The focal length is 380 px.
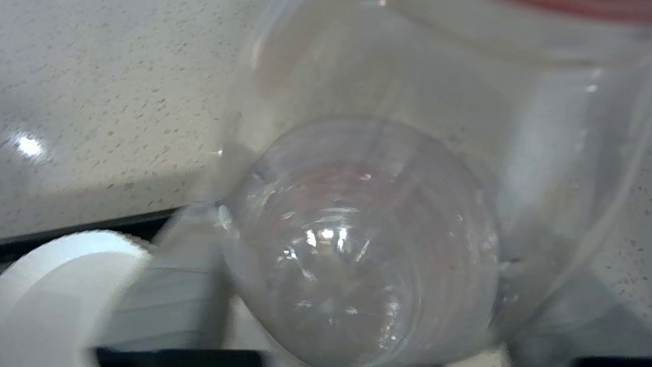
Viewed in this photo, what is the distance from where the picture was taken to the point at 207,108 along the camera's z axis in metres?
0.215

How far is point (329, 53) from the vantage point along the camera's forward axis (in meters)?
0.201

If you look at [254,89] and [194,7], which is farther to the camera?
[194,7]

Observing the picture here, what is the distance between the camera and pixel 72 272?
6.17 inches

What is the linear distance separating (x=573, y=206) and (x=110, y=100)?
0.250m

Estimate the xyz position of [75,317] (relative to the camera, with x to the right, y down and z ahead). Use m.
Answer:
(-0.104, 0.055, 0.155)

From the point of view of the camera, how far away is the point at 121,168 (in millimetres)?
198

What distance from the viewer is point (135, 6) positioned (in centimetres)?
24.4

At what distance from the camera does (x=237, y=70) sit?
0.703ft

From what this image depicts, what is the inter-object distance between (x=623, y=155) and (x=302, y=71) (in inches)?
7.27

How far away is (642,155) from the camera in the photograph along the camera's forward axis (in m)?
0.211

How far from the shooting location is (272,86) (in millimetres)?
190

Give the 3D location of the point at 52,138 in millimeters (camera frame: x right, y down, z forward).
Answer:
(-149, -24, 203)

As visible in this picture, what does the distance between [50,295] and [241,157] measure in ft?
0.325

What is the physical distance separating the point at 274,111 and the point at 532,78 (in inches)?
5.50
